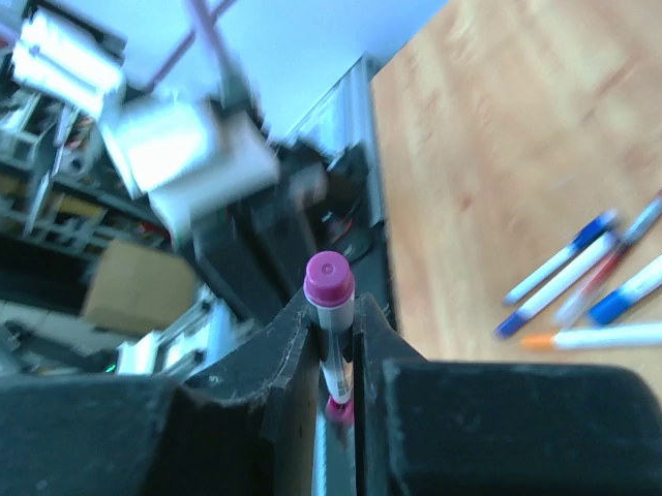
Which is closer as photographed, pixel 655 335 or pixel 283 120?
pixel 655 335

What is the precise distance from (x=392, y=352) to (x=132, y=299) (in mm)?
3805

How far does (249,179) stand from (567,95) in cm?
35.0

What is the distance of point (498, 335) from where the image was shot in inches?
15.10

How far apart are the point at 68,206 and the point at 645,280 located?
17.121 feet

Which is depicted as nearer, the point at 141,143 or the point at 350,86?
the point at 141,143

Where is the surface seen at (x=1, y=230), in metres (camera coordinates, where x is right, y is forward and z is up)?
(-3.281, 4.577, 0.171)

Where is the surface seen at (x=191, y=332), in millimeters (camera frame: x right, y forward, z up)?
(-306, 999, -186)

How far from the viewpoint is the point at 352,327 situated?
0.116 meters

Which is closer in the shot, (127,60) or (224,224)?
(224,224)

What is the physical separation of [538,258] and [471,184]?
0.418 feet

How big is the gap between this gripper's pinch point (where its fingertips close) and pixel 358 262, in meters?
0.440

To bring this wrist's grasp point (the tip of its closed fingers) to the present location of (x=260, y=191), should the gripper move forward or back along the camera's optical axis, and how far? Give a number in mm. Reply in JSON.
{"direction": "forward", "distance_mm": 61}

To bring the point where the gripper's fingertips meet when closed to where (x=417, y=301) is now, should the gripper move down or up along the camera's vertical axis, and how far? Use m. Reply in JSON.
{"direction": "down", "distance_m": 0.041}

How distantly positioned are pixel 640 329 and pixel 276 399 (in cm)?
30.9

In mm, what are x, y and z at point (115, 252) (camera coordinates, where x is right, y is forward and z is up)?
(-1734, 3669, -37)

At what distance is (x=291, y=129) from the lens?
3.052 ft

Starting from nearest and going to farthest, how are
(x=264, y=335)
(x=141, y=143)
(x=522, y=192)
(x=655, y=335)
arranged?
(x=264, y=335) < (x=141, y=143) < (x=655, y=335) < (x=522, y=192)

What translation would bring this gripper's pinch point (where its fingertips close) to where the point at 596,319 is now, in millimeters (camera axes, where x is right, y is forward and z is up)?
(188, 158, -35)

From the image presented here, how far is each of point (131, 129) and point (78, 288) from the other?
16.419ft

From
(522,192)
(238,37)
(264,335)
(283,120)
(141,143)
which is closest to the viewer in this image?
(264,335)

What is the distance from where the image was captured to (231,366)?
3.29 inches

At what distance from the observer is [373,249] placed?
570 millimetres

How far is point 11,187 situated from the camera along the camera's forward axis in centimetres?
455.2

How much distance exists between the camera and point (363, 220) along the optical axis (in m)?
0.600

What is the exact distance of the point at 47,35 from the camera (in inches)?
15.55

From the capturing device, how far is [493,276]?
40.8 centimetres
